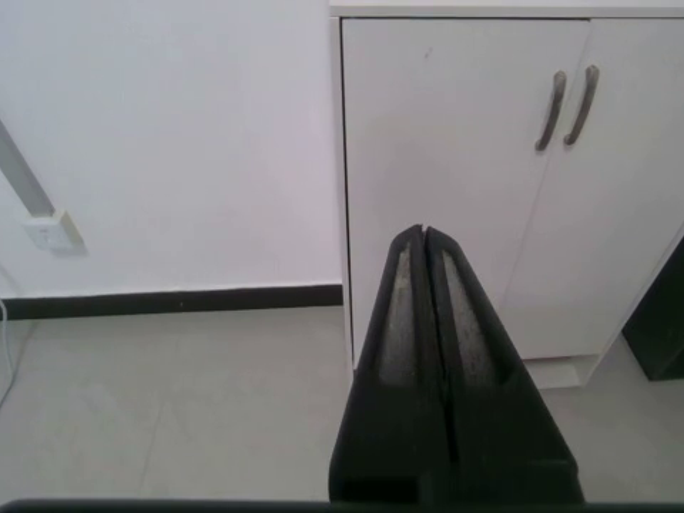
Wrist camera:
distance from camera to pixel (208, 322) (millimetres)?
1278 mm
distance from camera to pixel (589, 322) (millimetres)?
913 mm
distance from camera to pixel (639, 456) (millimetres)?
994 mm
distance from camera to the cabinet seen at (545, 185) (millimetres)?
651 mm
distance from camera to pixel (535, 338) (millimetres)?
940 mm
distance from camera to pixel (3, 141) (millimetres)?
940 mm
